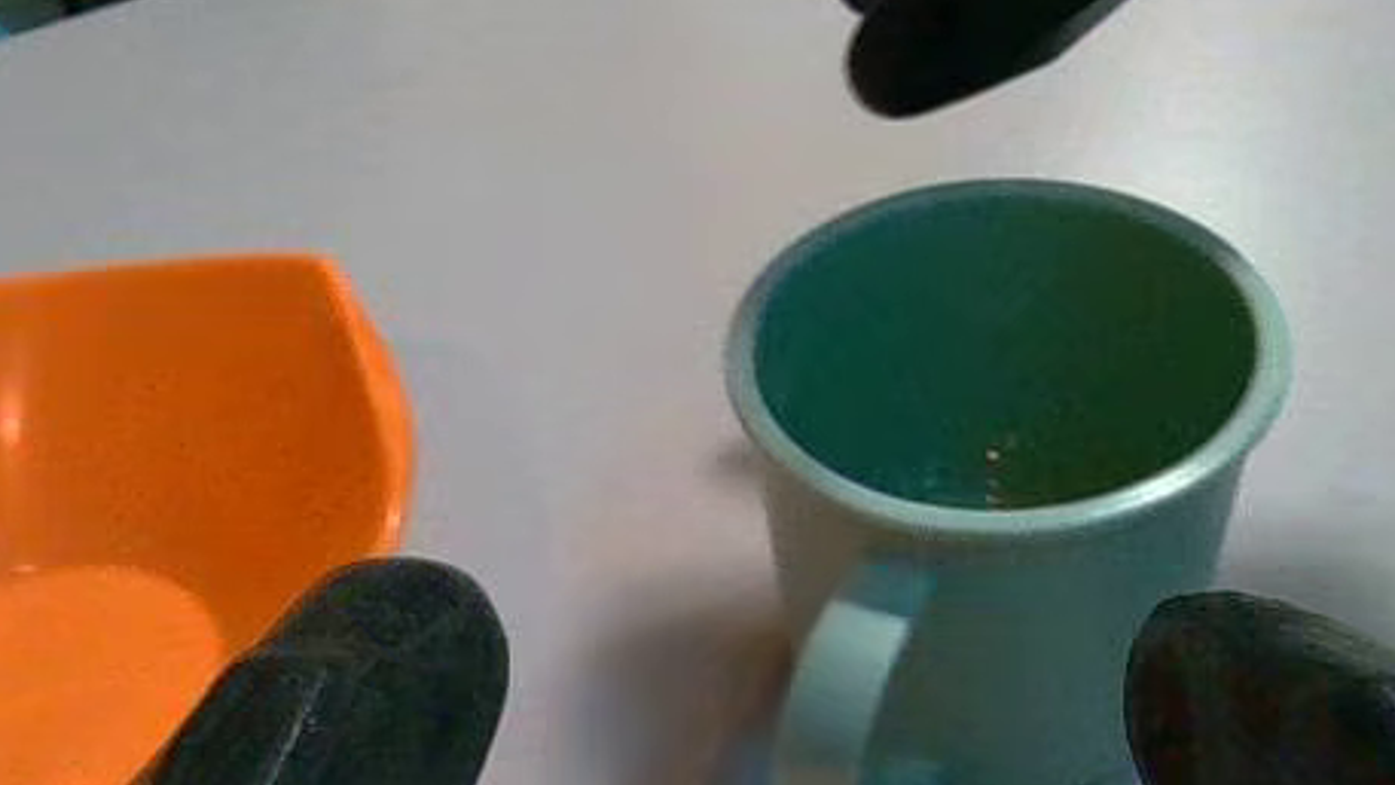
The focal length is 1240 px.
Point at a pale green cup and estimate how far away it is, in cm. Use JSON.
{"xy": [1008, 386], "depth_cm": 23.4}
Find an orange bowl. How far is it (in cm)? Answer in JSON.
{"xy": [25, 502], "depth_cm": 27.5}
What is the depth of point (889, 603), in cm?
17.9
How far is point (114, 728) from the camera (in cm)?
24.1
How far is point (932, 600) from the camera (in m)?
0.183
